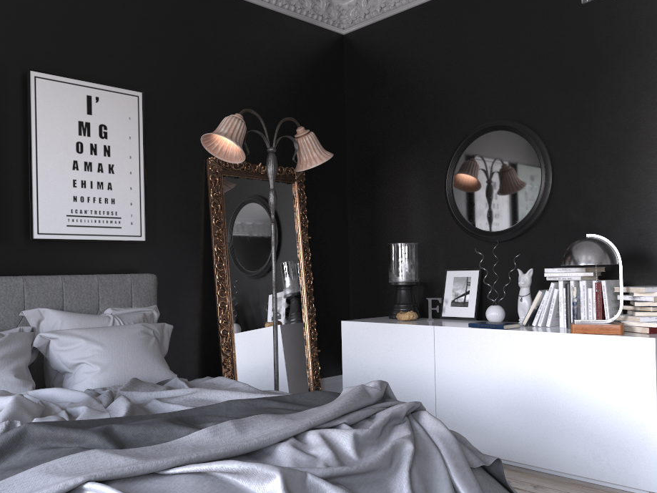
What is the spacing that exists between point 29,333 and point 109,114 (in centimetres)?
161

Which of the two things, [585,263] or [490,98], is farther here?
[490,98]

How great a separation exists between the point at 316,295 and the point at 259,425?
3.34 m

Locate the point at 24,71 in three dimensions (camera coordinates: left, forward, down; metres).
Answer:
(1.91, 4.03, -1.10)

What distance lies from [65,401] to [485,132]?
3.53m

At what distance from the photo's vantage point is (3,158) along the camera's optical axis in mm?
3914

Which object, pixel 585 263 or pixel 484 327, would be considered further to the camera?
pixel 484 327

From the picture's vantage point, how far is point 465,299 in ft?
16.3

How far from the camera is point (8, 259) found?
3904 mm

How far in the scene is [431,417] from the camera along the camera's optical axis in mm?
2533

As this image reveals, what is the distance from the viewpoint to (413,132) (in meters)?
5.45

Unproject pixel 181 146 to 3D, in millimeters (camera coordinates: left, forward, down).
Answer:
(1104, 4786, -750)

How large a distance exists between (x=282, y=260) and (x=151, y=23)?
6.74ft

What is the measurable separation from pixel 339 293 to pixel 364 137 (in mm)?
1462

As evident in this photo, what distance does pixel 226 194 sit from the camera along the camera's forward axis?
499cm

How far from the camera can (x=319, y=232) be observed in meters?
5.74

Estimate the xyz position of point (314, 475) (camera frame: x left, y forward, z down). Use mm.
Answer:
(45, 1990, 726)

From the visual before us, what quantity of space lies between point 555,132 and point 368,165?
1.80 metres

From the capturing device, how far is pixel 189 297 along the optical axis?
4769 millimetres

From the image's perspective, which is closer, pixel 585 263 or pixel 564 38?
pixel 585 263

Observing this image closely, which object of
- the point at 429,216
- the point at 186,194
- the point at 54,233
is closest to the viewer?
the point at 54,233

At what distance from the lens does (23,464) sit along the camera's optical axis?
192 centimetres

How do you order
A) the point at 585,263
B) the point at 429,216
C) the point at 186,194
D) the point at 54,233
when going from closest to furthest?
the point at 585,263 < the point at 54,233 < the point at 186,194 < the point at 429,216
